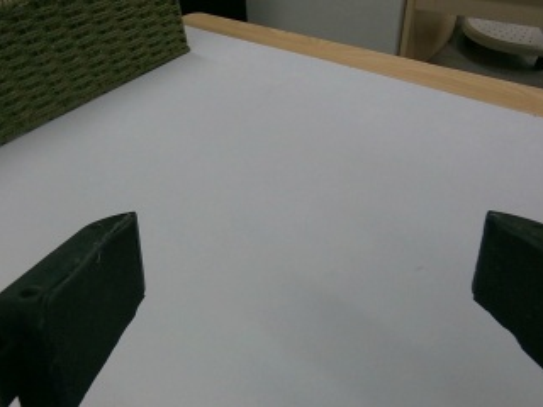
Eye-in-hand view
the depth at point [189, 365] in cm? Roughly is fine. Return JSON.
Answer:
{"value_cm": 21}
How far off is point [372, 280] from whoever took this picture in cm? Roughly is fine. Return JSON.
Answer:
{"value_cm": 24}
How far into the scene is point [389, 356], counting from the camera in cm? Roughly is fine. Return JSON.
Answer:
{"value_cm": 20}
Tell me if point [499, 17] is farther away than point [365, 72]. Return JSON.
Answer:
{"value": true}
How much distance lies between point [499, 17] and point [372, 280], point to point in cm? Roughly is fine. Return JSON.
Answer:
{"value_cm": 135}
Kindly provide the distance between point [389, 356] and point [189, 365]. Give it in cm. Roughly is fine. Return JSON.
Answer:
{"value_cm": 11}
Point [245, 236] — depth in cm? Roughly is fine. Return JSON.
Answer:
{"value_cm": 27}
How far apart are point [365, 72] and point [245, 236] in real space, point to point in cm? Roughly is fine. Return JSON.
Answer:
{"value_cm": 27}
